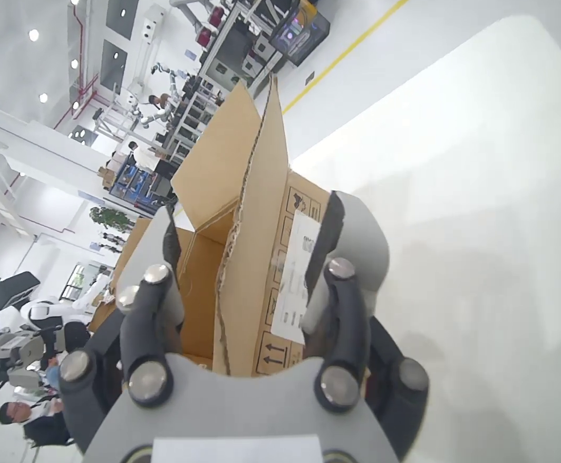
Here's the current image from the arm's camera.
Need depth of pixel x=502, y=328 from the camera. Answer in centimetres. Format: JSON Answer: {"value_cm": 21.3}
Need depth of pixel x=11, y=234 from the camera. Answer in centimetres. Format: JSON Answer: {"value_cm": 401.9}
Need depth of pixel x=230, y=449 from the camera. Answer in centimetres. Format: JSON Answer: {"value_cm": 4.9}
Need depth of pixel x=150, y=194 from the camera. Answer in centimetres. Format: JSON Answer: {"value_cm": 370.0}
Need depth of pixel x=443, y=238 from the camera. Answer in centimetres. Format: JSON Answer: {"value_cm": 27.7}
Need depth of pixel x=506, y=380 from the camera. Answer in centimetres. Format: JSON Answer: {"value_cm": 19.8}
